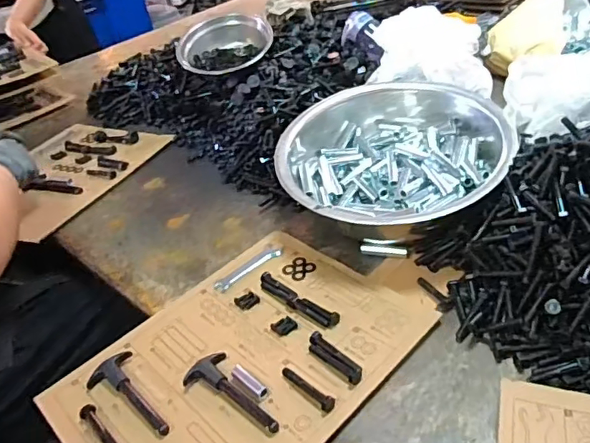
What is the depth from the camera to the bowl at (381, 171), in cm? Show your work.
Opposite edges: (274, 151), (518, 151)
Physical span across the line of sight ≈ 37.8 cm
Span in pixels = 518 - 274 = 244 px
Focal length ≈ 530 px
Depth = focal length × physical span / span in pixels = 530 × 37.8 / 244 = 82.1 cm
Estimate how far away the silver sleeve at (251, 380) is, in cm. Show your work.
Opposite edges: (233, 368), (266, 396)
Physical span across the line of sight ≈ 4.8 cm
Span in pixels = √((266 - 233)² + (396 - 368)²) = 43 px
Depth = focal length × physical span / span in pixels = 530 × 4.8 / 43 = 59.2 cm
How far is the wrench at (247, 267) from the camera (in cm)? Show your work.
Opposite edges: (215, 290), (280, 248)
Physical span across the line of sight ≈ 11.0 cm
Span in pixels = √((280 - 215)² + (290 - 248)²) = 77 px
Depth = focal length × physical span / span in pixels = 530 × 11.0 / 77 = 75.7 cm
